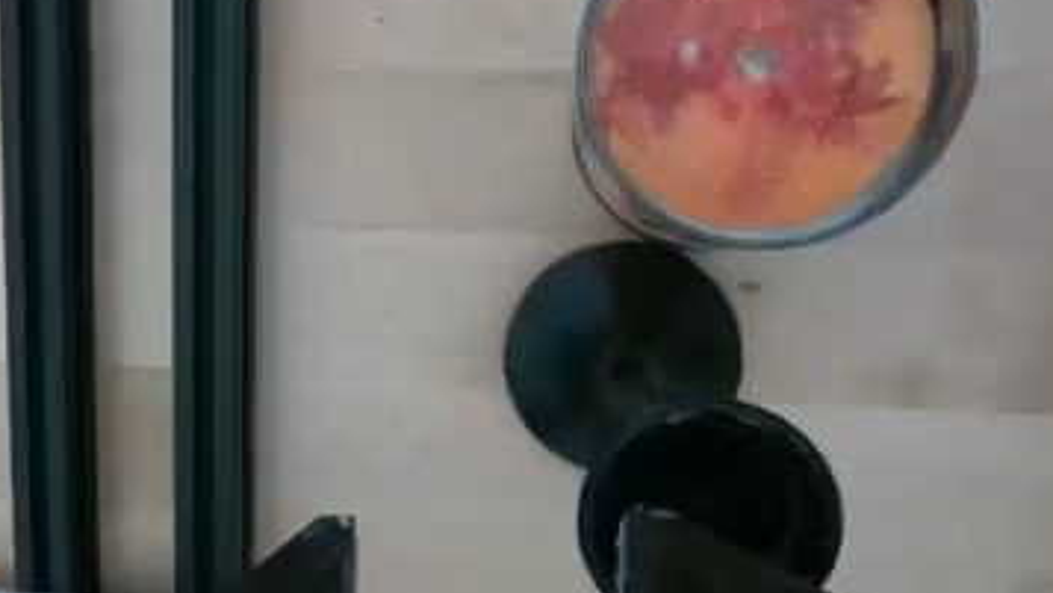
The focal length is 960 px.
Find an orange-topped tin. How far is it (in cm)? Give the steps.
Location: (774, 72)
Opposite edges: (579, 51), (974, 51)
Size in pixels = 974 - 579 = 395 px
Physical size ≈ 7.8 cm
Depth = focal length × physical size / size in pixels = 960 × 7.8 / 395 = 19.0 cm
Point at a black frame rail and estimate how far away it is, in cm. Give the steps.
Location: (60, 429)
Opposite edges: (5, 217), (88, 216)
Size in pixels = √((88 - 5)² + (217 - 216)²) = 83 px
Physical size ≈ 2.4 cm
Depth = focal length × physical size / size in pixels = 960 × 2.4 / 83 = 27.8 cm
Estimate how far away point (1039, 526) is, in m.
0.27
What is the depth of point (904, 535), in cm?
28.0
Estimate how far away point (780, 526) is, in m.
0.12
